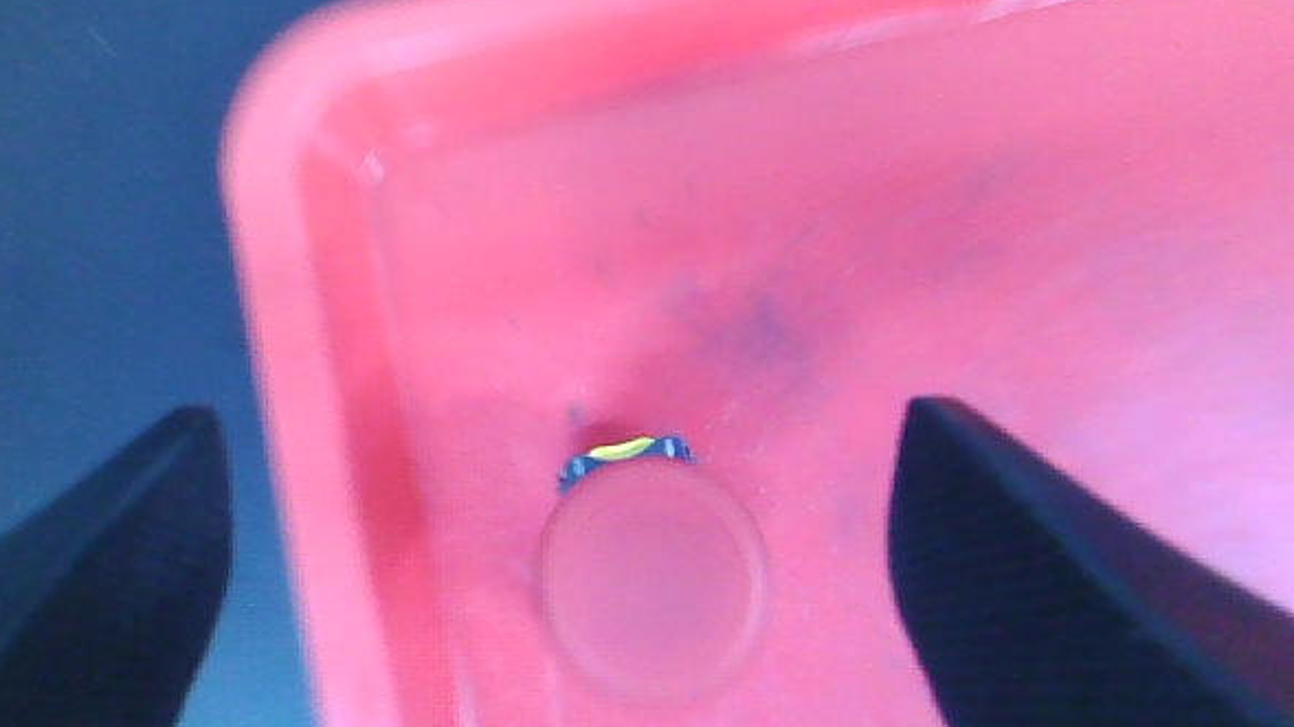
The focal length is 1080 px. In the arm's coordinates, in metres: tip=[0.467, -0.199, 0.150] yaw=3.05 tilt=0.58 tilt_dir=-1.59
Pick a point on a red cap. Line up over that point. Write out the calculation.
Red cap: pixel (655, 585)
Where the gripper would land: (579, 457)
Offset right in the picture ≈ 0.013 m
Offset up in the picture ≈ -0.020 m
Picture right, in the arm's axes = (cos(yaw), sin(yaw)) = (cos(3.05), sin(3.05)) = (-0.996, 0.091)
Picture up, in the arm's axes = (-sin(yaw), cos(yaw)) = (-0.091, -0.996)
Move = offset right × picture right + offset up × picture up = 0.013 × (-0.996, 0.091) + (-0.020) × (-0.091, -0.996) = (-0.011, 0.021) m
Target = tip + move = (0.467, -0.199) + (-0.011, 0.021) = (0.456, -0.178) m
Length of the move = √((-0.011)² + 0.021²) = 0.024 m
Already lined up (within 0.02 m)? 0.024 ≥ 0.02, so no
